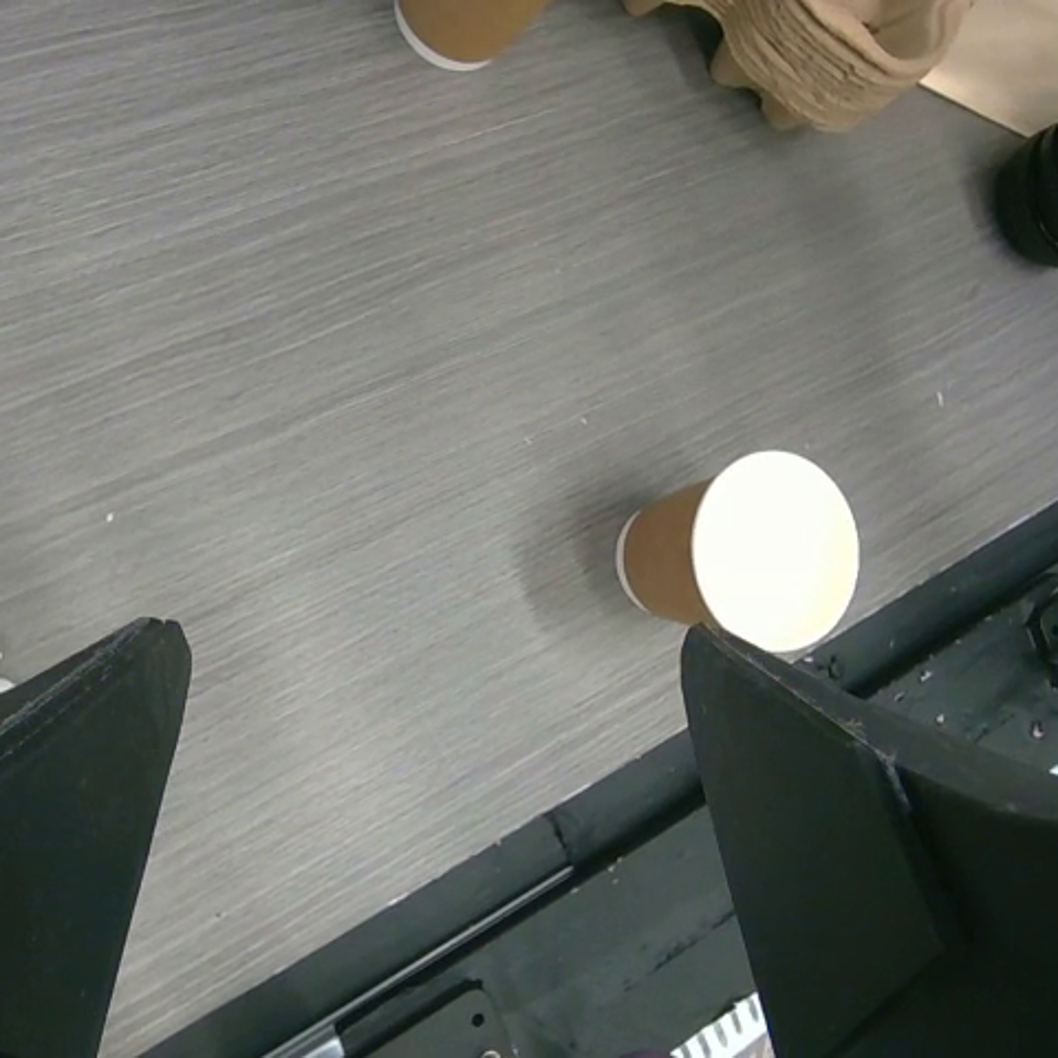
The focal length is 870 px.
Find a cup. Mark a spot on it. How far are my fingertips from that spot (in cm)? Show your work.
Where the fingertips would meet: at (432, 640), depth ≈ 14.9 cm
Cup: at (750, 552), depth ≈ 37.4 cm
Ahead = object depth − fingertip depth = 37.4 − 14.9 = 22.5 cm
Right of the fingertips ≈ 13.3 cm
Down from the fingertips ≈ -1.0 cm
Straight-line distance = √(ahead² + right² + down²) = √(22.5² + 13.3² + (-1.0)²) = 26.2 cm
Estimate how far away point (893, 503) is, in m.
0.520
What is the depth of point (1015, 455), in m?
0.555
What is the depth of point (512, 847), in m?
0.441
